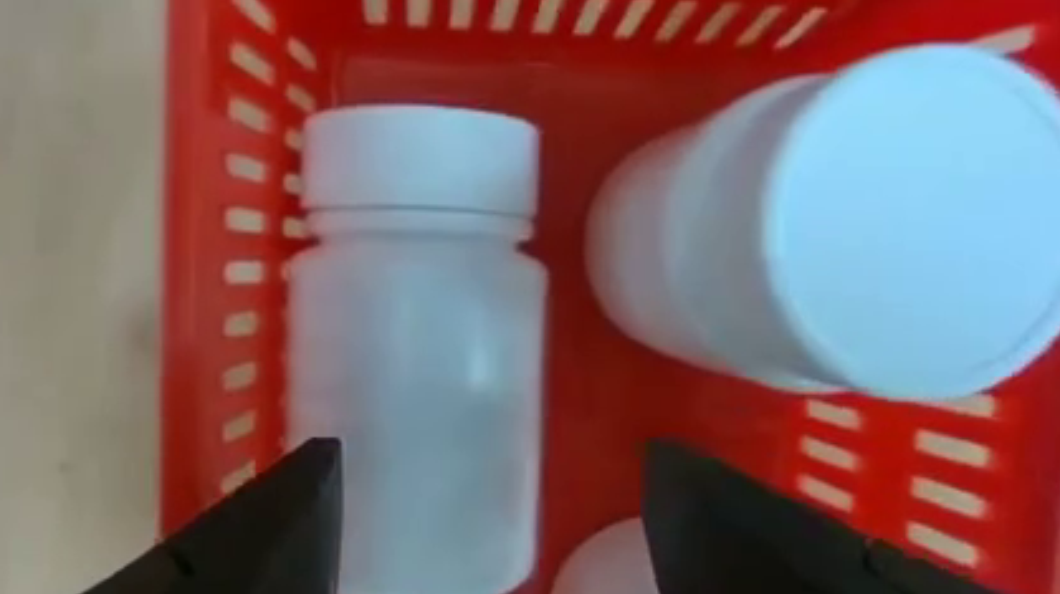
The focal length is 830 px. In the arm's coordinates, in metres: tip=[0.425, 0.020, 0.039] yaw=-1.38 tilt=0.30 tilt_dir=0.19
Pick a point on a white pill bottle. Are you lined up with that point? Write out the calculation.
White pill bottle: at (418, 372)
Going straight down, the gripper lands at: (506, 462)
Gap right in the image ≈ -0.013 m
Gap up in the image ≈ 0.013 m
Image right, in the arm's axes = (cos(yaw), sin(yaw)) = (cos(-1.38), sin(-1.38)) = (0.190, -0.982)
Image up, in the arm's axes = (-sin(yaw), cos(yaw)) = (0.982, 0.190)
Move = gap right · image right + gap up · image up = -0.013 · (0.190, -0.982) + 0.013 · (0.982, 0.190) = (0.010, 0.015) m
Goal = tip + move = (0.425, 0.020) + (0.010, 0.015) = (0.435, 0.035) m
Length of the move = √(0.010² + 0.015²) = 0.018 m
Lined up (within 0.02 m)? 0.018 < 0.02, so yes
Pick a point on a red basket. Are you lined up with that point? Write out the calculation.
Red basket: at (218, 193)
Going straight down, the gripper lands at: (506, 462)
Gap right in the image ≈ -0.037 m
Gap up in the image ≈ 0.037 m
Image right, in the arm's axes = (cos(yaw), sin(yaw)) = (cos(-1.38), sin(-1.38)) = (0.190, -0.982)
Image up, in the arm's axes = (-sin(yaw), cos(yaw)) = (0.982, 0.190)
Move = gap right · image right + gap up · image up = -0.037 · (0.190, -0.982) + 0.037 · (0.982, 0.190) = (0.029, 0.043) m
Goal = tip + move = (0.425, 0.020) + (0.029, 0.043) = (0.454, 0.063) m
Length of the move = √(0.029² + 0.043²) = 0.052 m
Lined up (within 0.02 m)? 0.052 ≥ 0.02, so no
